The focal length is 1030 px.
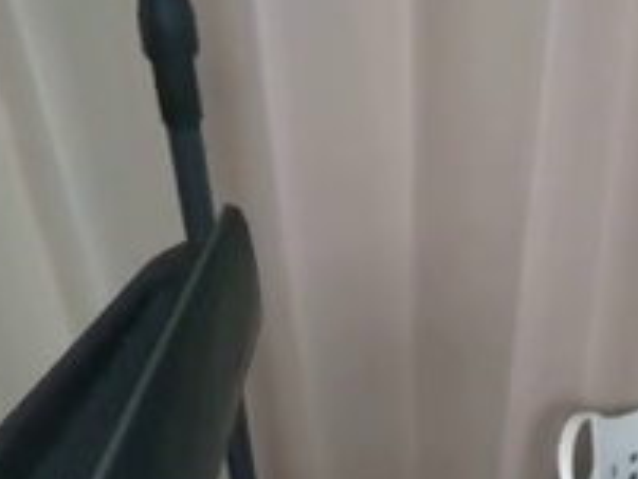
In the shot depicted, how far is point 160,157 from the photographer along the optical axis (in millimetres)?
963

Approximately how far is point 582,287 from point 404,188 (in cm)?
19.3

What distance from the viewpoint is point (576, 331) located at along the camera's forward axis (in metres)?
0.996

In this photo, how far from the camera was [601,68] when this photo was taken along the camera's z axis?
0.821 metres

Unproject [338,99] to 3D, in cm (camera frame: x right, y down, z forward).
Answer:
(2.0, -11.6, 88.8)

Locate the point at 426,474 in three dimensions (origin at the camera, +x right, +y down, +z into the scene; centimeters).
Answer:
(12.5, 27.1, 118.1)

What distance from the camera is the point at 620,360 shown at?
102.4 cm

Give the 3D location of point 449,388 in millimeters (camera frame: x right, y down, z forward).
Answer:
(138, 158, 1080)

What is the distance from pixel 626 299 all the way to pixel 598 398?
14.5 cm

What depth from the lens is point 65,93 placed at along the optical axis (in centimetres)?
88.7

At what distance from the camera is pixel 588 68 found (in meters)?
0.819

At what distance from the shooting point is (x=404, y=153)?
0.949 meters

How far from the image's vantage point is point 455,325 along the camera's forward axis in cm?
102.4

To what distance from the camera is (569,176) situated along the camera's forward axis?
0.876m
